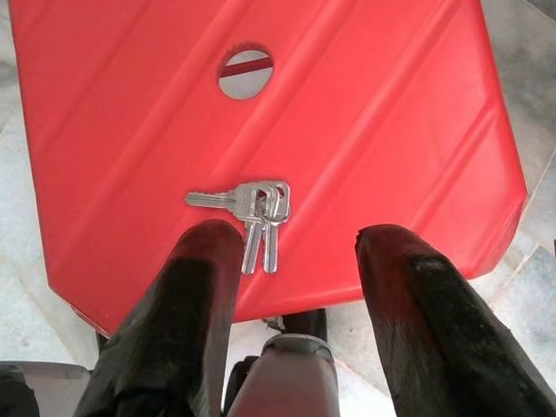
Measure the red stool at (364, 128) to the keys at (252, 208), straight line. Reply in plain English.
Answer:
0.073 m
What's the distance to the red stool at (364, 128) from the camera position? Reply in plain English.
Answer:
I'd say 0.207 m.
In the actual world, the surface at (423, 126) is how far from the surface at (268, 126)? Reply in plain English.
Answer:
Straight line: 0.082 m.
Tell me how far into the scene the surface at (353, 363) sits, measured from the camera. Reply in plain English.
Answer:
Roughly 0.623 m.
